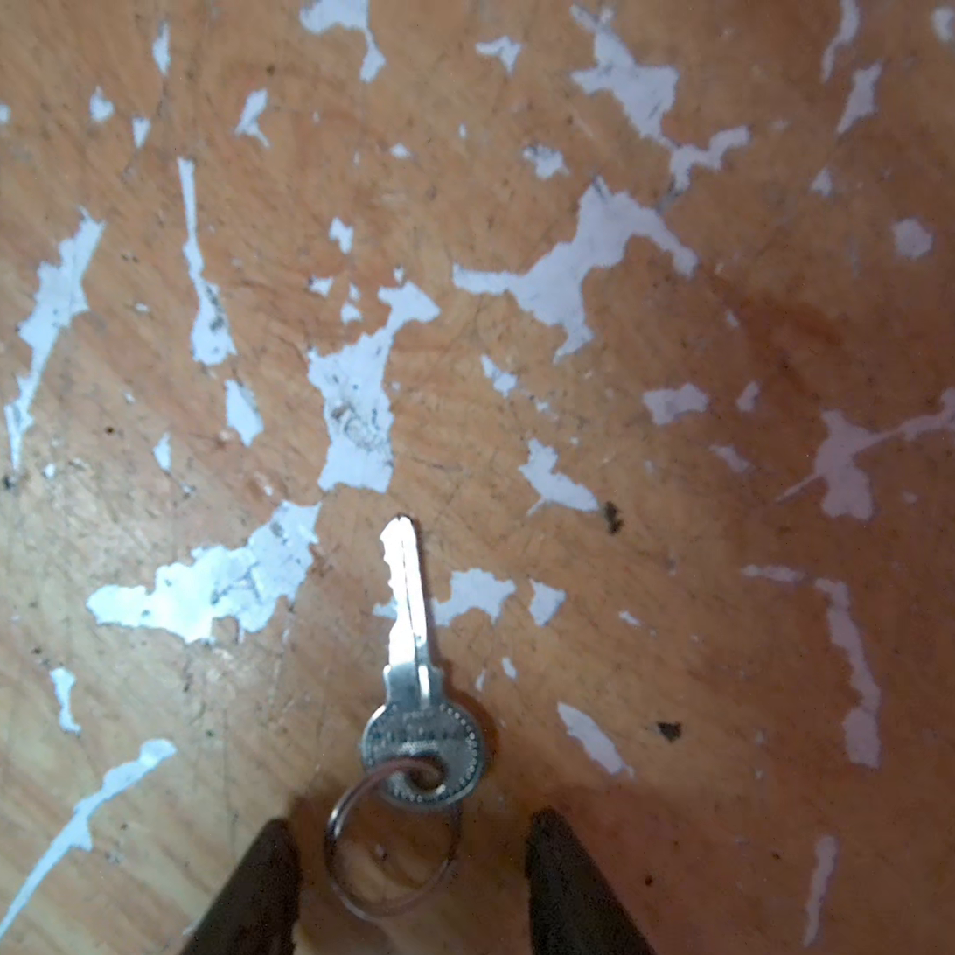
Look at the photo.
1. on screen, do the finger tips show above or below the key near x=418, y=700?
Below
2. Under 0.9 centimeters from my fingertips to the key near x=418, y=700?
No
